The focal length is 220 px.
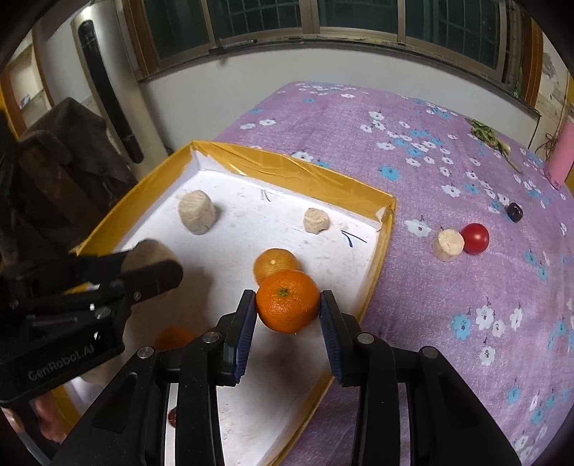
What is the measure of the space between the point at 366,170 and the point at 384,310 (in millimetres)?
163

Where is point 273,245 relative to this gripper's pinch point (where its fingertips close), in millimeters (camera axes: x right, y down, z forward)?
(-11, -31, 55)

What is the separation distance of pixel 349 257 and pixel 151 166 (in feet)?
6.052

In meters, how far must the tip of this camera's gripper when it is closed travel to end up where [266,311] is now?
0.026

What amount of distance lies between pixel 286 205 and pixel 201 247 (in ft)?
0.286

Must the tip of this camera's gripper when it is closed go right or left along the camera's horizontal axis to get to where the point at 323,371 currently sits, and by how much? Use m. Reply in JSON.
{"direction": "right", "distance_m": 0.024}

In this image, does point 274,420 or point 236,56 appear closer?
point 274,420

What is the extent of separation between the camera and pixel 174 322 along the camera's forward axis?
148 mm

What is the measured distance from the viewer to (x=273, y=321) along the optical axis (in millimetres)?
104

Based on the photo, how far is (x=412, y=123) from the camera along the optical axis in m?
0.307

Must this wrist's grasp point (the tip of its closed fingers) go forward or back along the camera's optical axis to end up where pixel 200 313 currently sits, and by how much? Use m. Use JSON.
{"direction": "forward", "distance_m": 0.023}

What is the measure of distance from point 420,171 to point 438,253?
0.416 ft

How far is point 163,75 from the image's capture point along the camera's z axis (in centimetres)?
109.4

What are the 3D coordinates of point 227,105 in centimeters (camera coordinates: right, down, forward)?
(-38.2, -89.2, 123.9)

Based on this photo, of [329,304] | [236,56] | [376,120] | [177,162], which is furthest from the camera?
[236,56]

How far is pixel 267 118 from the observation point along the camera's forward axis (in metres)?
0.335

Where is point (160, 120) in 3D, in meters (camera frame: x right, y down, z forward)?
(-1.070, -1.019, 1.468)

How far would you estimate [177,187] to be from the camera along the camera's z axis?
9.19 inches

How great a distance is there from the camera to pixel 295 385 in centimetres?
12.0

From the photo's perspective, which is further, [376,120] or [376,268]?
[376,120]

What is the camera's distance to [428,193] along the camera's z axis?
8.17 inches

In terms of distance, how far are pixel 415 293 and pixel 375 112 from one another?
0.320 metres

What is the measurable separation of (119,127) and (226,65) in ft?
2.807

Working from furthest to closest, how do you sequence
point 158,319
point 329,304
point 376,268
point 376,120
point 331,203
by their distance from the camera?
point 376,120 → point 331,203 → point 158,319 → point 376,268 → point 329,304

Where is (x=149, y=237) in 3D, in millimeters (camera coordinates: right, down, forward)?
(-140, -2, 197)

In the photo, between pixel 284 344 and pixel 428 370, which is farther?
pixel 284 344

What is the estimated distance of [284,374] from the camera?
0.411 feet
